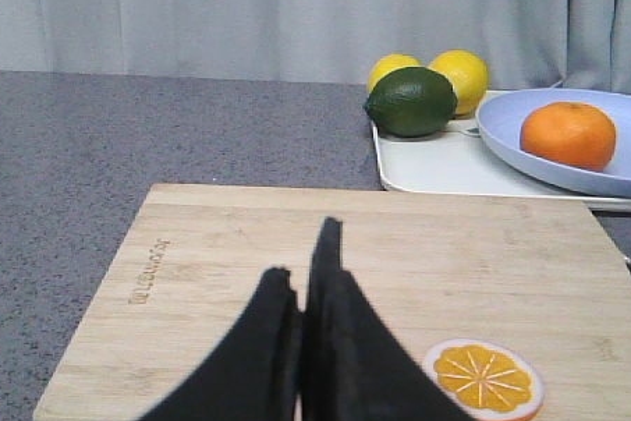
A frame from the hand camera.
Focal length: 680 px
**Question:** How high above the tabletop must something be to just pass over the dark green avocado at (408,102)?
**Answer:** about 0.064 meters

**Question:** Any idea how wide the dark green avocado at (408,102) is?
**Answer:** about 0.076 meters

